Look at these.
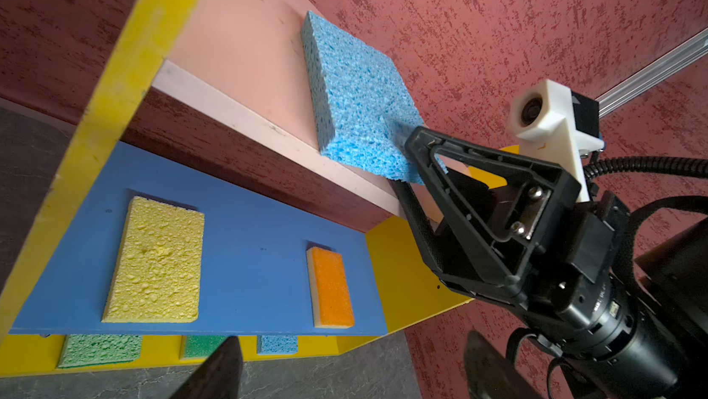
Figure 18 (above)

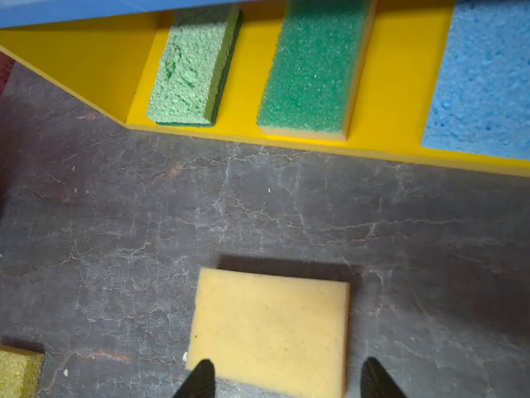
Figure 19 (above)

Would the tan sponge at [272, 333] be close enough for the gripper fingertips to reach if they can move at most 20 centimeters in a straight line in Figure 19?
yes

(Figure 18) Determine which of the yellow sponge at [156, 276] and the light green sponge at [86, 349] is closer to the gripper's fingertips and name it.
yellow sponge

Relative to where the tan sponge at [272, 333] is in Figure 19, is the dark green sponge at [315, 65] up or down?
up

